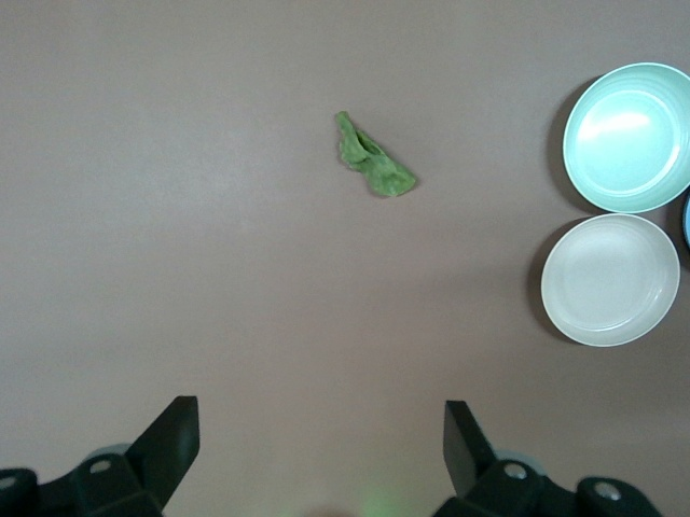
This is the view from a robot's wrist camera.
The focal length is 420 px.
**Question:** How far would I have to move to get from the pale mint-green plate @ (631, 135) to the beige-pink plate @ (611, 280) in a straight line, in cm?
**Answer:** Somewhere around 20.8 centimeters.

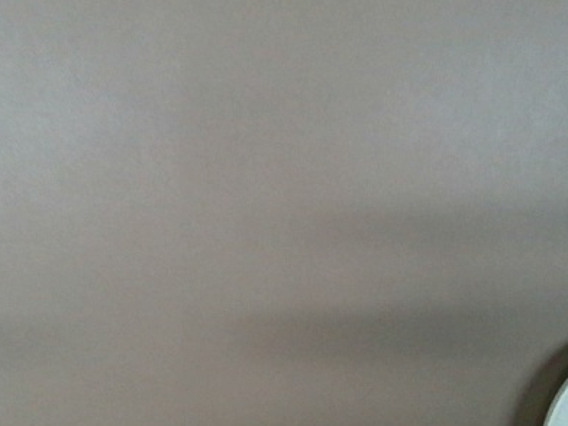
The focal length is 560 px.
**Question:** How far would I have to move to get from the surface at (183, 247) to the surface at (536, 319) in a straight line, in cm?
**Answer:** Somewhere around 27.5 centimeters.

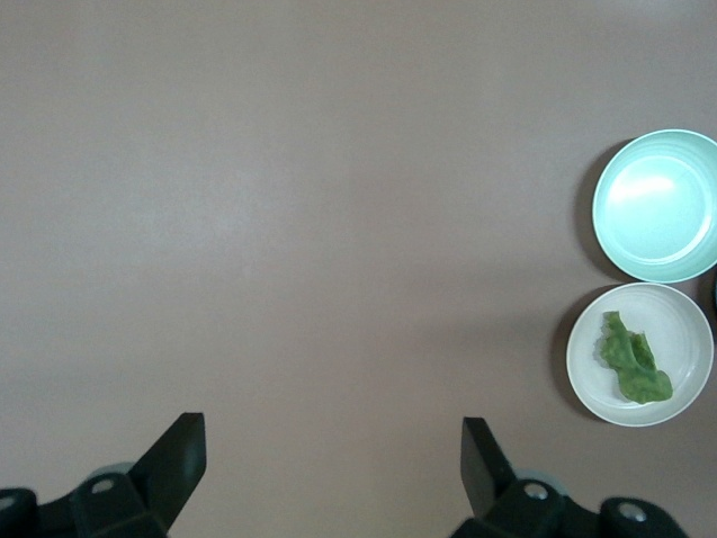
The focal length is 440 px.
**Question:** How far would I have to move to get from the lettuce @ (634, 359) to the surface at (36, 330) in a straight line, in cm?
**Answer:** Somewhere around 79.9 centimeters.

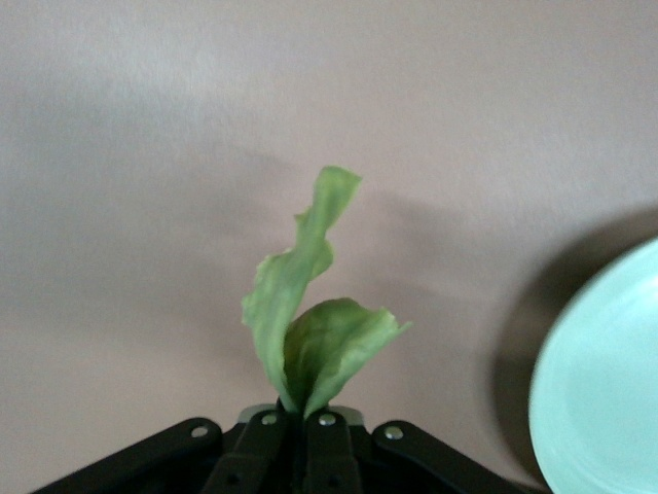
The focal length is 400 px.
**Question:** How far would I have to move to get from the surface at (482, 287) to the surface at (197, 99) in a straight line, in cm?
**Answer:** Somewhere around 18.5 centimeters.

